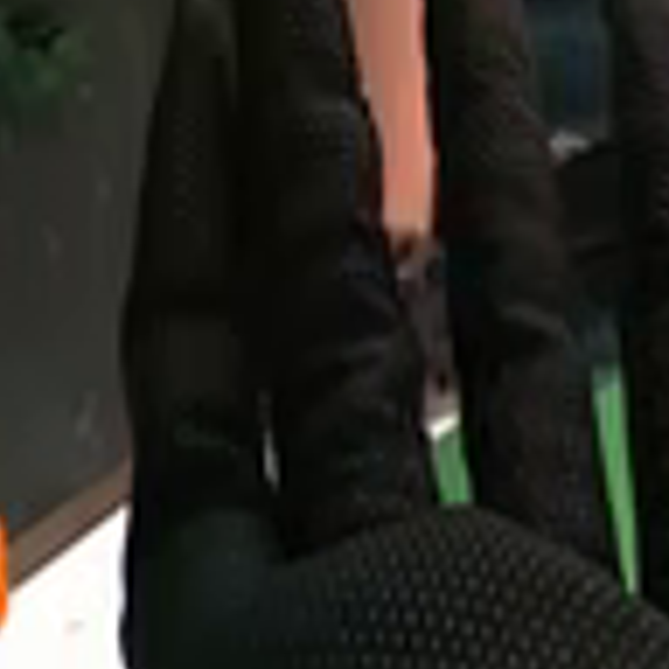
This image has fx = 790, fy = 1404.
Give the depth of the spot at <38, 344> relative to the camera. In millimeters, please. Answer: 243 mm or so.
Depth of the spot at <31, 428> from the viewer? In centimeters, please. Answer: I'd say 23.9 cm.
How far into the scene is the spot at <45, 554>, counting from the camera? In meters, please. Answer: 0.244 m, roughly.
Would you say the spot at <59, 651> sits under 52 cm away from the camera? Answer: Yes
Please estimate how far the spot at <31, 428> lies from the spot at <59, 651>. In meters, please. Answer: About 0.038 m apart.
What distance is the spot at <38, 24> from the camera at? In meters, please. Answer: 0.245 m from the camera.
